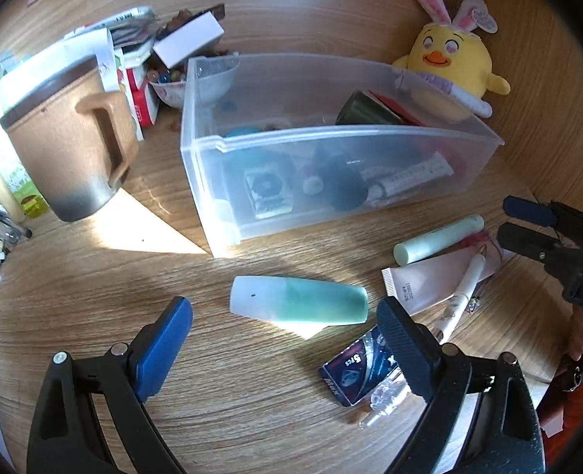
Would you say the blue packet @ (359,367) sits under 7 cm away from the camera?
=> No.
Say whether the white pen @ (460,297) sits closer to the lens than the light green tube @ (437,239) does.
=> Yes.
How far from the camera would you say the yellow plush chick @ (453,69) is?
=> 22.4 cm.
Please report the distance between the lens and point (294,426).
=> 9.0 cm.
